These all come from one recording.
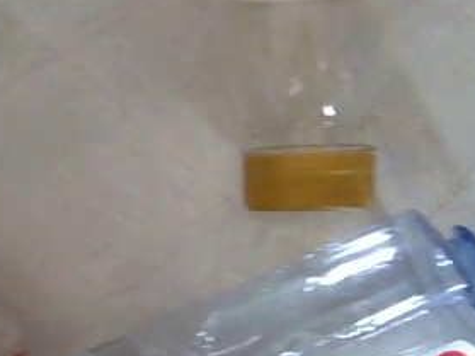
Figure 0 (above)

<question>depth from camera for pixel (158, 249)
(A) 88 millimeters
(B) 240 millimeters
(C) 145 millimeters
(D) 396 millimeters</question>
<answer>(B) 240 millimeters</answer>
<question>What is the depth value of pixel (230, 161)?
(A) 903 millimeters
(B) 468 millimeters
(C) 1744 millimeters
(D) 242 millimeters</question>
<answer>(D) 242 millimeters</answer>
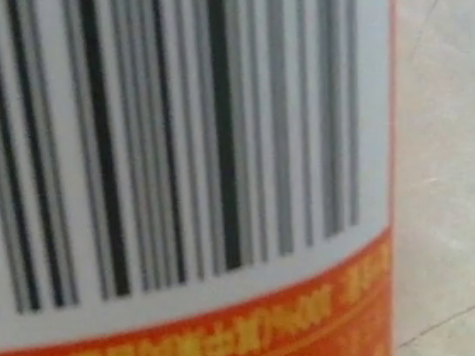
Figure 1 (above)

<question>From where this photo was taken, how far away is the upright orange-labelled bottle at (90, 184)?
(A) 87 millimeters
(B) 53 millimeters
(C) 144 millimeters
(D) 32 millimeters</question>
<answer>(D) 32 millimeters</answer>
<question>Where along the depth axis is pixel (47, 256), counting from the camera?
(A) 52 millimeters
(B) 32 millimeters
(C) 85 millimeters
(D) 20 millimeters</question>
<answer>(B) 32 millimeters</answer>
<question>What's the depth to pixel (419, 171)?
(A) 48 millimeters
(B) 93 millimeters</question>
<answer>(B) 93 millimeters</answer>
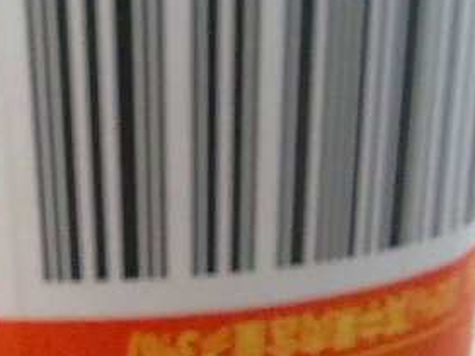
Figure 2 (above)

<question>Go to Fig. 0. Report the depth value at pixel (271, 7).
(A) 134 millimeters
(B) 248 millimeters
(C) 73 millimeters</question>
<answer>(B) 248 millimeters</answer>
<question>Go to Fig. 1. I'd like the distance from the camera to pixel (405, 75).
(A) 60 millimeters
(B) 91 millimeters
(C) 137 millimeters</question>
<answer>(B) 91 millimeters</answer>
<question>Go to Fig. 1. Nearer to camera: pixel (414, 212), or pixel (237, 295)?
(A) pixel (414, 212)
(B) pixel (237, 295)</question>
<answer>(B) pixel (237, 295)</answer>
